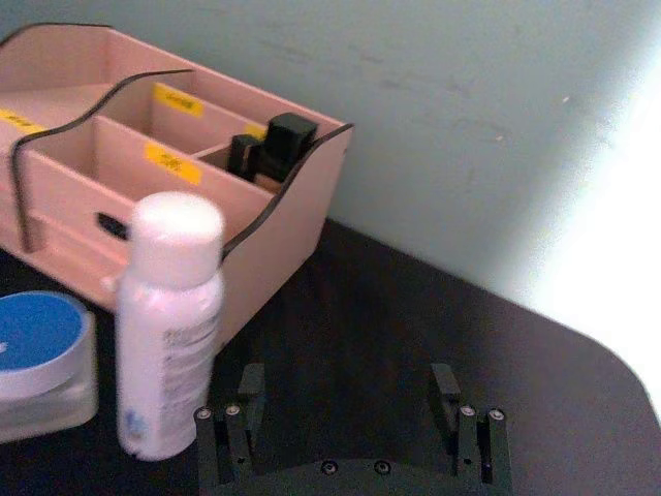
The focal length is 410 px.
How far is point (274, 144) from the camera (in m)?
0.28
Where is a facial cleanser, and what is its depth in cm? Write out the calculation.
Position in the image: (167, 321)
Edge pixels: (114, 324), (219, 328)
Span in pixels = √((219 - 114)² + (328 - 324)²) = 105 px
Physical span ≈ 4.5 cm
Depth = focal length × physical span / span in pixels = 410 × 4.5 / 105 = 17.6 cm
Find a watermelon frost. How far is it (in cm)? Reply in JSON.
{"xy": [41, 357], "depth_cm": 19.1}
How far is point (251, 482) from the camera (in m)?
0.11
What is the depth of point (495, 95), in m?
0.39
